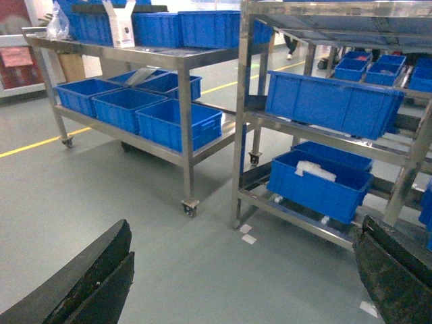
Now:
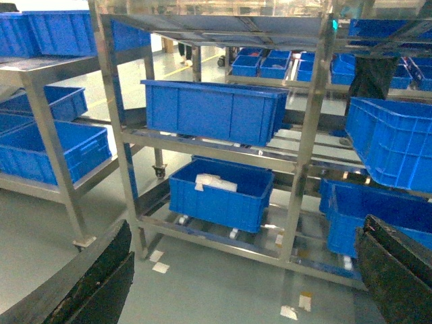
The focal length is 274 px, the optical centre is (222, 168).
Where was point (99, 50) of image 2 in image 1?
[241, 43]
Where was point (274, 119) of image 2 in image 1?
[390, 115]
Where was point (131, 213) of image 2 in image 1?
[235, 184]
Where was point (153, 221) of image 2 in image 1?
[252, 195]
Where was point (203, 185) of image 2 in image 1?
[303, 171]
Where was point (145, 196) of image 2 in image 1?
[247, 173]
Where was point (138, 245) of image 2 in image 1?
[233, 213]
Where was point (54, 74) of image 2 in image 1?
[198, 61]
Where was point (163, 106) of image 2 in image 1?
[284, 94]
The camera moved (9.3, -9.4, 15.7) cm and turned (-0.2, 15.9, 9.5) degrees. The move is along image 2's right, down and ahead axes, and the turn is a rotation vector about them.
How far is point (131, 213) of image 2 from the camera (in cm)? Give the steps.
Same point in image 1: (235, 184)
Lens distortion: small
Corrected for the turn = (235, 184) rotated by (0.2, -15.9, -9.5) degrees = (161, 187)
Parallax in x = 161 - 131 = 30 px
Pixels from centre = 161 - 222 = -61 px
Depth = (focal length * move right - pixels from centre * move ahead) / parallax = (274 * 9.3 - (-61) * 15.7) / 30 = (2548.2 - (-957.7)) / 30 = 3505.9 / 30 = 116.9 cm
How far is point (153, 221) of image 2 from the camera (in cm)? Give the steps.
Same point in image 1: (252, 195)
Lens distortion: small
Corrected for the turn = (252, 195) rotated by (0.2, -15.9, -9.5) degrees = (180, 195)
Parallax in x = 180 - 153 = 27 px
Pixels from centre = 180 - 222 = -42 px
Depth = (focal length * move right - pixels from centre * move ahead) / parallax = (274 * 9.3 - (-42) * 15.7) / 27 = (2548.2 - (-659.4)) / 27 = 3207.6 / 27 = 118.8 cm
